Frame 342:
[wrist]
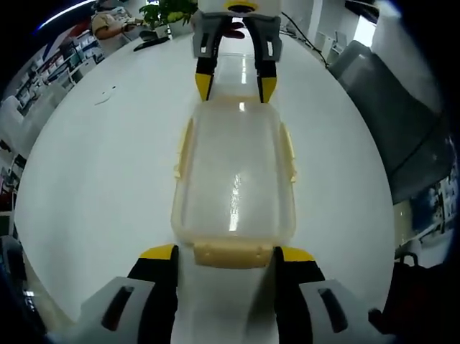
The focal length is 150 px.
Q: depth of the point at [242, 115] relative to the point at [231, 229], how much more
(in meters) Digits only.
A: 0.055
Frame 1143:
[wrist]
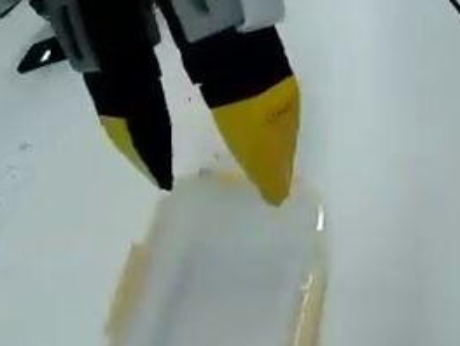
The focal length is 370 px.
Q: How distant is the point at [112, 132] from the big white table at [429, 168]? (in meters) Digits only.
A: 0.260
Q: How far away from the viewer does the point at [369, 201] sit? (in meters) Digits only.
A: 0.283
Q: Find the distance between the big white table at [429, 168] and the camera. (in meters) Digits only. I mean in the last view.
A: 0.291
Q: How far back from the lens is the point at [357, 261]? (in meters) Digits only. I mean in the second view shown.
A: 0.256
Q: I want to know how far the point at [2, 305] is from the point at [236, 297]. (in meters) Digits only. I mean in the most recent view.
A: 0.237
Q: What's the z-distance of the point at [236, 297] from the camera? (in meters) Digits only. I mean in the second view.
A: 0.258
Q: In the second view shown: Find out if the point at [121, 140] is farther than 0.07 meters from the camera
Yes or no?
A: Yes
